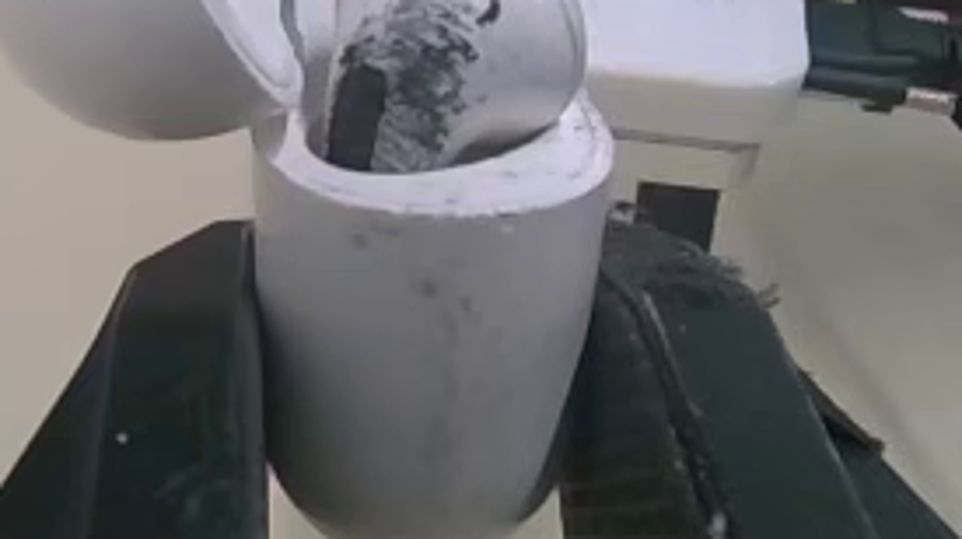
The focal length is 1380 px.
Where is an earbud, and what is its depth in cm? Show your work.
Position in the image: (460, 47)
Opposite edges: (337, 40), (585, 40)
Span in the image = 585 − 337 = 248 px
Actual span ≈ 1.4 cm
Depth = focal length × actual span ÷ span in the image = 1380 × 1.4 ÷ 248 = 7.8 cm
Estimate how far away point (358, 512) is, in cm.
8.1
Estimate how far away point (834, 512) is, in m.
0.064
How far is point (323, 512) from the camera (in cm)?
8.2
